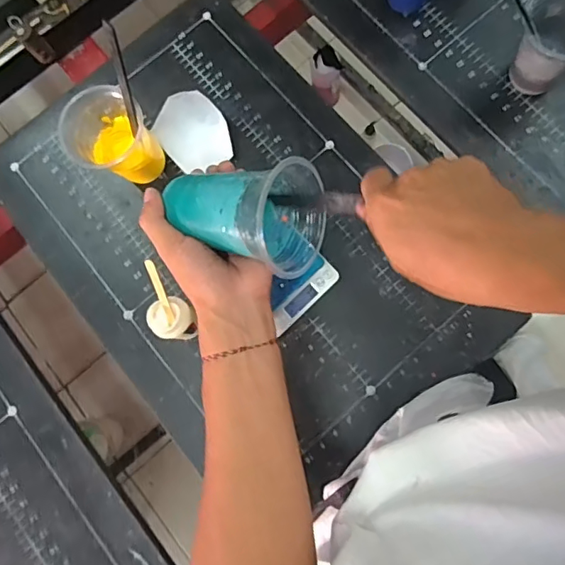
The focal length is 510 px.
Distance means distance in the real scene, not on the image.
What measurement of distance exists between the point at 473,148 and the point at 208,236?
1.264 ft

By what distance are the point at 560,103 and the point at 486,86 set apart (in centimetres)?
9.1

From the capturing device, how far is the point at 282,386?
1.308 ft

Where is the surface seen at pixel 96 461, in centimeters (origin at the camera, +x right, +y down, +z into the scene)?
(-20.7, 19.7, 60.0)

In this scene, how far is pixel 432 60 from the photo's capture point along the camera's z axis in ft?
1.999

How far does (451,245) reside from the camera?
28.8 centimetres

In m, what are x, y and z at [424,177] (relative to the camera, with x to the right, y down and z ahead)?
(0.088, -0.065, 0.305)

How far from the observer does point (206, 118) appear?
60.6cm

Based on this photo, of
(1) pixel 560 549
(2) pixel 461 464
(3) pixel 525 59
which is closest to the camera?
(1) pixel 560 549

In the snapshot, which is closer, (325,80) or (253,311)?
(253,311)

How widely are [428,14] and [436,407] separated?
0.484 m

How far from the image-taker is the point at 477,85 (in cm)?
59.6

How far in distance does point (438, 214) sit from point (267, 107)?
0.394 metres

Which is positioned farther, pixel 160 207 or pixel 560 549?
pixel 160 207

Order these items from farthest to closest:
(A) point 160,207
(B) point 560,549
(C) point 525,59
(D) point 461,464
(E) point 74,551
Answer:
(E) point 74,551, (C) point 525,59, (A) point 160,207, (D) point 461,464, (B) point 560,549

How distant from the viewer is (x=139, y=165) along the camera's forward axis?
57.9 centimetres

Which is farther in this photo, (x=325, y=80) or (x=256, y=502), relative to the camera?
(x=325, y=80)

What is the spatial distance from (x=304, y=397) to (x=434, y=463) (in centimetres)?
22.3

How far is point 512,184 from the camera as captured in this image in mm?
596

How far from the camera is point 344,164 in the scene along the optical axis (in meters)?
0.605

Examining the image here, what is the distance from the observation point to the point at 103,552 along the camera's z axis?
0.584 m

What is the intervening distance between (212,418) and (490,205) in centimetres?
24.3

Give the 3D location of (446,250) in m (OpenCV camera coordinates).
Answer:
(0.096, -0.019, 0.290)
